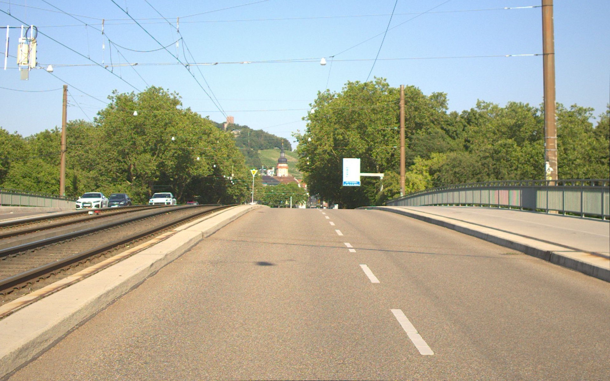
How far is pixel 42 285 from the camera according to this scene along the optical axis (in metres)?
14.0

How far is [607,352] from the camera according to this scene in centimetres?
927

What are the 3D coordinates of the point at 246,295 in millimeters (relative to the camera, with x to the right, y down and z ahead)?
(-690, 1321, 13356)

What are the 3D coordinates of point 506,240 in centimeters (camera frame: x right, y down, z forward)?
(447, 118, 2395)

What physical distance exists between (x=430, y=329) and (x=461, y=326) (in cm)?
37

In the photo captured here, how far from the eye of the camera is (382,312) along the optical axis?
11.8 meters

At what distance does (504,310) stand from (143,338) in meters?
4.22

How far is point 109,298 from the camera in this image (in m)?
12.0

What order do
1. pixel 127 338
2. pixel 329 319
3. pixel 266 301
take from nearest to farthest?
pixel 127 338
pixel 329 319
pixel 266 301

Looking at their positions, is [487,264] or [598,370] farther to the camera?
[487,264]

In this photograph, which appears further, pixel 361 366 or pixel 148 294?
pixel 148 294

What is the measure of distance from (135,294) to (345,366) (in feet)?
17.4

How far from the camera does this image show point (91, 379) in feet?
26.1

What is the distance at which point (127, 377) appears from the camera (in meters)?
8.12

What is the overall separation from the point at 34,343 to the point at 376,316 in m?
3.98

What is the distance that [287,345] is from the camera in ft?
31.4

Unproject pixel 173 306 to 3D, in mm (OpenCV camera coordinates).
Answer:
(-1460, 1336, 12243)

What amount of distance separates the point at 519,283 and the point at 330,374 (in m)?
7.34

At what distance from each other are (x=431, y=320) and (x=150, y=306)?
3.25 m

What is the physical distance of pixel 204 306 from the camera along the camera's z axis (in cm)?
1227

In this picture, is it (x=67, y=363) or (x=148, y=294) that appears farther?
(x=148, y=294)

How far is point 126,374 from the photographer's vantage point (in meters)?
8.20

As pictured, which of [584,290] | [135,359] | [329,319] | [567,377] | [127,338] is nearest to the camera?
[567,377]
